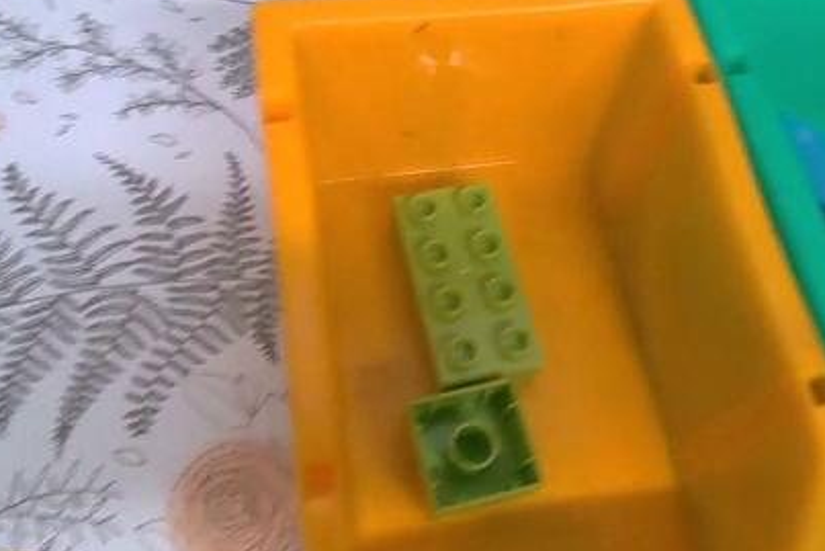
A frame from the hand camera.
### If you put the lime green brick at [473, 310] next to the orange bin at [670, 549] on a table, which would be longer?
orange bin

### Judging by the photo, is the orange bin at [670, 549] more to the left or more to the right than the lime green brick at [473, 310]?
right

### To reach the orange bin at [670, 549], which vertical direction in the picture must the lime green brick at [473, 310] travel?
down

